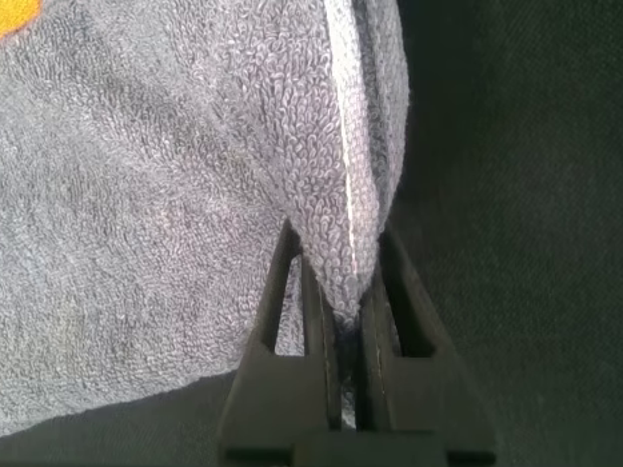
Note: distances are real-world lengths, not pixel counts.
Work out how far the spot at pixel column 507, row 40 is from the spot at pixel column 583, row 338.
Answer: 4.8 inches
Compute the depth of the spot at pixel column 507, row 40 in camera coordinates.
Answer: 6.5 inches
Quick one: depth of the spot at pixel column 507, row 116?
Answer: 6.7 inches
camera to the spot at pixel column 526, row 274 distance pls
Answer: 7.0 inches
